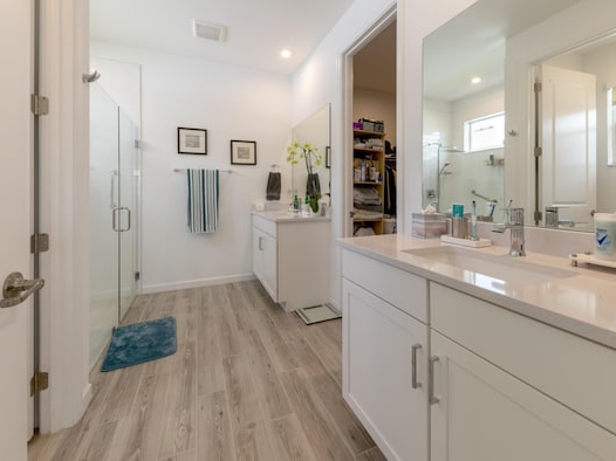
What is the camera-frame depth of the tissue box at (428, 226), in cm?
142.4
